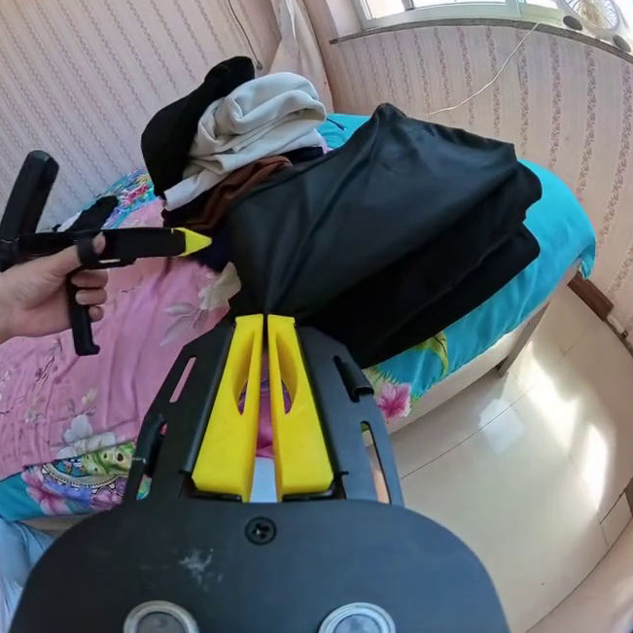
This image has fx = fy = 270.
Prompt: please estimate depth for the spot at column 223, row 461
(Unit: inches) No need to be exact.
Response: 2

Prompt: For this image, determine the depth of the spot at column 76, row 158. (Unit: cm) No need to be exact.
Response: 111

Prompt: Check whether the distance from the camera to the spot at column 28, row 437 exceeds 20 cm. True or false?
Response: true

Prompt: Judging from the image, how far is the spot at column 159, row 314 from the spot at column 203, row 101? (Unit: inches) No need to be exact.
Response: 12

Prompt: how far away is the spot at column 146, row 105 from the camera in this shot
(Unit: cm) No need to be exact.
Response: 113

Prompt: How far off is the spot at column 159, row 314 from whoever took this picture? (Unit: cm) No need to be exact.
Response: 35

